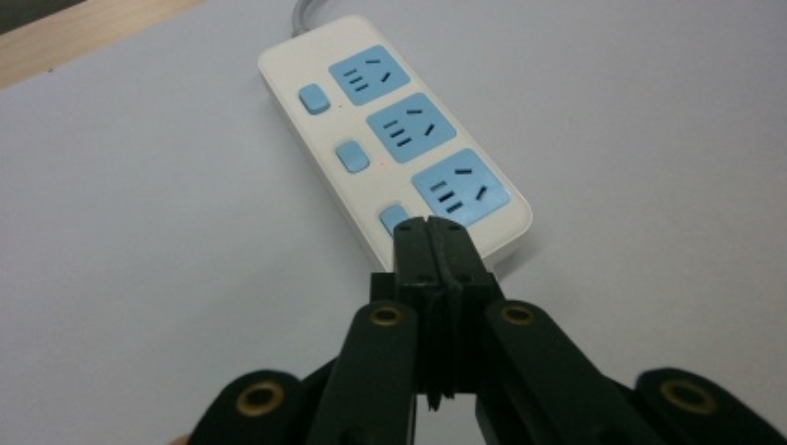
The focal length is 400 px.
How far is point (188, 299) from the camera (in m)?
0.195
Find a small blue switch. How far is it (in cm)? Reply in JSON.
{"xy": [312, 97], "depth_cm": 20.8}
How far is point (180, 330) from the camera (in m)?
0.188
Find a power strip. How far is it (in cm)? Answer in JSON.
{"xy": [405, 167], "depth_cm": 19.0}
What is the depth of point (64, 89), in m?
0.260
